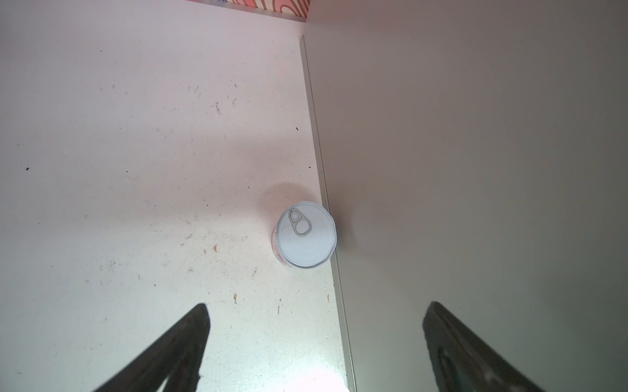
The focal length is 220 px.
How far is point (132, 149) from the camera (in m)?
0.294
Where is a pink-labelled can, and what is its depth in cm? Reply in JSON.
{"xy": [304, 233], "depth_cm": 26.0}
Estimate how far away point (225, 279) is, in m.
0.278
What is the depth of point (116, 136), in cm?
29.3
